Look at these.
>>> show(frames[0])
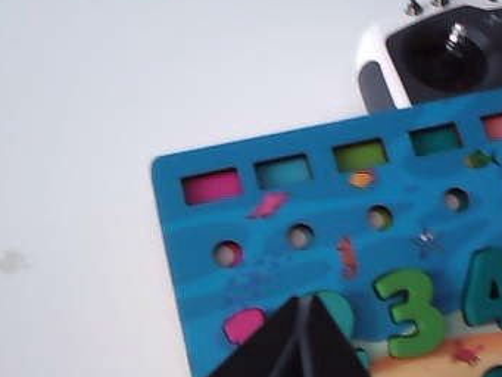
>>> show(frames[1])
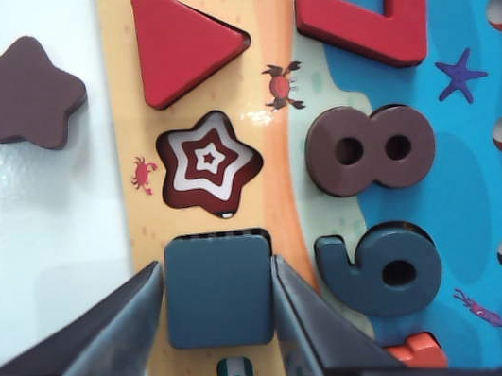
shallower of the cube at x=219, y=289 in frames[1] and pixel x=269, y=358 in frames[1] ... The cube at x=219, y=289 in frames[1]
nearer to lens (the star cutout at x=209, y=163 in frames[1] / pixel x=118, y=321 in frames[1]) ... Pixel x=118, y=321 in frames[1]
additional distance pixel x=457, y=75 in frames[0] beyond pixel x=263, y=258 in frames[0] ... 6.6 cm
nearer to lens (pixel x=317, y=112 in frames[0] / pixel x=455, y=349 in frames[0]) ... Pixel x=455, y=349 in frames[0]
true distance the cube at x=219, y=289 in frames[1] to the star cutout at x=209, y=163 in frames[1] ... 4.0 cm
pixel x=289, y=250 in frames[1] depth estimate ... 13.5 cm
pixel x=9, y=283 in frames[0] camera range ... 36.5 cm
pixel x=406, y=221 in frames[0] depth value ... 29.9 cm
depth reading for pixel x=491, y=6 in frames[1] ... 13.1 cm
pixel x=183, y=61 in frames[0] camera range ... 46.2 cm
